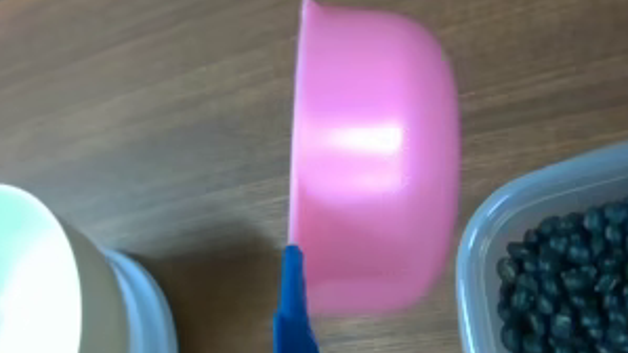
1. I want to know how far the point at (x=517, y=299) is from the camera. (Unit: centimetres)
27.5 centimetres.
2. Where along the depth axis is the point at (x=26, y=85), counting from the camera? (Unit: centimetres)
52.8 centimetres.
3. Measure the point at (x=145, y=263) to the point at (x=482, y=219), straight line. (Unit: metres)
0.234 metres.
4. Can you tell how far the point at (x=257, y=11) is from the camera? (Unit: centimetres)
45.4 centimetres.
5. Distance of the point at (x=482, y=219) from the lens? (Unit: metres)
0.270 metres.
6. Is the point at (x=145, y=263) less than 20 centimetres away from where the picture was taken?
Nope.
